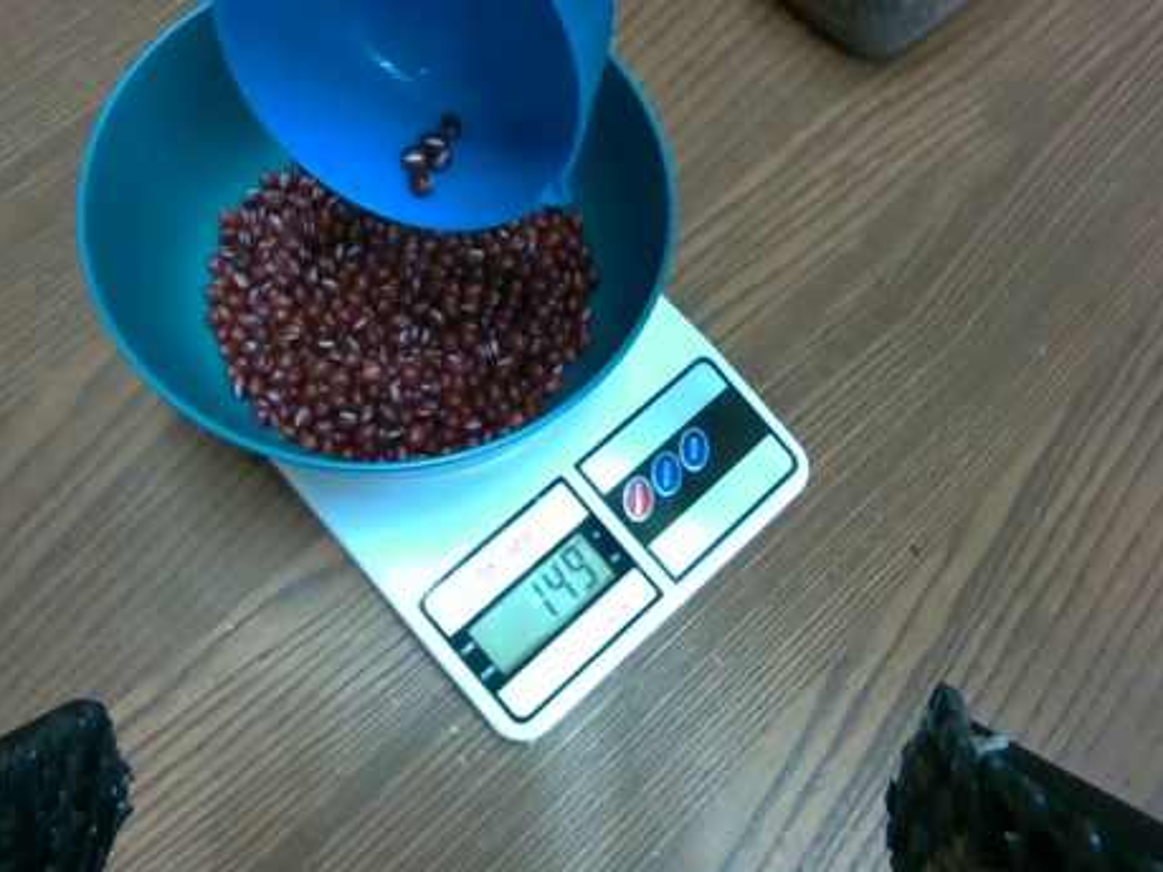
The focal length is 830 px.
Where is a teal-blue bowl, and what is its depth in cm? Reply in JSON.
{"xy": [181, 148], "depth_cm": 26.2}
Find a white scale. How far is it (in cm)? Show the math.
Pixel: (535, 548)
Endpoints: (397, 609), (710, 348)
Size in the image = sqrt((710 - 397)^2 + (609 - 348)^2) = 408 px
Real size: about 15.0 cm
Depth = focal length * real size / size in the image = 830 * 15.0 / 408 = 30.5 cm
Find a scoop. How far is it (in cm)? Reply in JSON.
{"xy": [355, 72], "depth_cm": 20.7}
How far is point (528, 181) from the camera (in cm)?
19.9
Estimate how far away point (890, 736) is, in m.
0.296
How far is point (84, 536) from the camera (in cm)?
29.9
